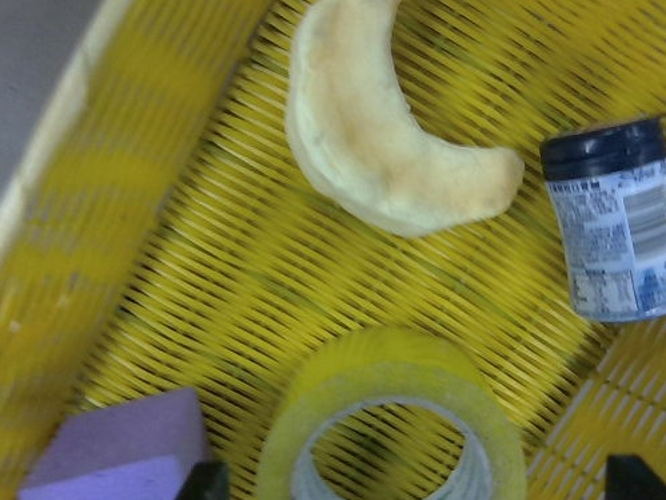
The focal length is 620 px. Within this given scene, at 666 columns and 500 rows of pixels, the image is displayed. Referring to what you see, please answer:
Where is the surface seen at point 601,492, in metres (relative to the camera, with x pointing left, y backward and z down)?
(-0.119, -0.269, 0.107)

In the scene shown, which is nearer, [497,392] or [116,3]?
[116,3]

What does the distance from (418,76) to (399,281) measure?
9.3cm

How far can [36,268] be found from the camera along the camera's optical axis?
0.24 m

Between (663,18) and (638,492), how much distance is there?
18.8cm

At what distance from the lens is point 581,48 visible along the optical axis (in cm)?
26.7

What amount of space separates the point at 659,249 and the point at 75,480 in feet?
0.79

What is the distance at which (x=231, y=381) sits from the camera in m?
0.30

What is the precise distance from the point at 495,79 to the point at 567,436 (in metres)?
0.17

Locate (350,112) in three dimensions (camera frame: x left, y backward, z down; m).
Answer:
(-0.007, -0.238, -0.053)

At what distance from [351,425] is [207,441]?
2.70 inches

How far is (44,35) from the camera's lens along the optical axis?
0.925 ft

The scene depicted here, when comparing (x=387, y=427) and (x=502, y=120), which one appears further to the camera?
(x=387, y=427)

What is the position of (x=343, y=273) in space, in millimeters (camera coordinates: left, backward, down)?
(-5, -291, 11)

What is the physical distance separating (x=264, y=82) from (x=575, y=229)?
0.484 feet

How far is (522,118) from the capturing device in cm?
27.5

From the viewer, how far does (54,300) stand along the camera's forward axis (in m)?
0.26

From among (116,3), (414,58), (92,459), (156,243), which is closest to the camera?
(116,3)

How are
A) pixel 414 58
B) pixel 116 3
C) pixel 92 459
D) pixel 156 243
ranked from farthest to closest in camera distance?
pixel 156 243 → pixel 414 58 → pixel 92 459 → pixel 116 3

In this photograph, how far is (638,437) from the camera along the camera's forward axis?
0.27 m

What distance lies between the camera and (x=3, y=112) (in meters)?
0.29

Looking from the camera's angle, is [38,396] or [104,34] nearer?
[104,34]

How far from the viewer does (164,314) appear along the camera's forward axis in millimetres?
294
